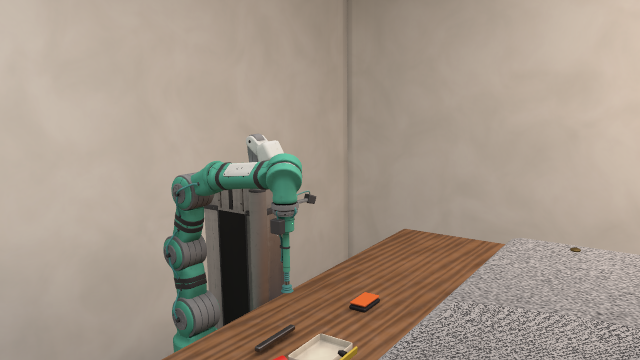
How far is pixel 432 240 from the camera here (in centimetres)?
224.3

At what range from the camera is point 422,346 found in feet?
3.482

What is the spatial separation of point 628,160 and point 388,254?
1.752 m

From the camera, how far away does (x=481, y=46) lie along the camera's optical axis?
3346mm

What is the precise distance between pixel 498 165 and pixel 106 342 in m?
2.423

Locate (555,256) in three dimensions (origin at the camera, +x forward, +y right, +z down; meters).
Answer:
(1.570, 0.677, 0.220)

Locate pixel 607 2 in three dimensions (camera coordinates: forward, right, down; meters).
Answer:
(2.936, 1.545, -0.954)

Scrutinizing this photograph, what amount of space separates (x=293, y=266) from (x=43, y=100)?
1.933m

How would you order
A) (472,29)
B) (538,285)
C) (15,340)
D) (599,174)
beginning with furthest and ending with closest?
(472,29)
(599,174)
(15,340)
(538,285)

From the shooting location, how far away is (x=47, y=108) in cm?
211.5

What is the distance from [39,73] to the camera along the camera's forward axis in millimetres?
2077

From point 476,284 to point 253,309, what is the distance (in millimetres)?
694

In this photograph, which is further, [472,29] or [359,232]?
[359,232]

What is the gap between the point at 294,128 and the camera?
3.447 meters

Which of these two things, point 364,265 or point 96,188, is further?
point 96,188

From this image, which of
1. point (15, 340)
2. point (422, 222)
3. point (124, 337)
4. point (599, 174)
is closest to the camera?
point (15, 340)

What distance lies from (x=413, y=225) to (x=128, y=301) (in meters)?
2.019

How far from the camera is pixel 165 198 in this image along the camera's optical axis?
2639mm

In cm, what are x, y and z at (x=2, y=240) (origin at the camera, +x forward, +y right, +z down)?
(202.0, -117.4, 22.4)

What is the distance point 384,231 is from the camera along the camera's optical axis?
394.5 cm

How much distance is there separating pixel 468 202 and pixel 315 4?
161.8 centimetres

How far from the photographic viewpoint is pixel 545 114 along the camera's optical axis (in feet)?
10.510

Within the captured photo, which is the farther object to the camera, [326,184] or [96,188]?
[326,184]
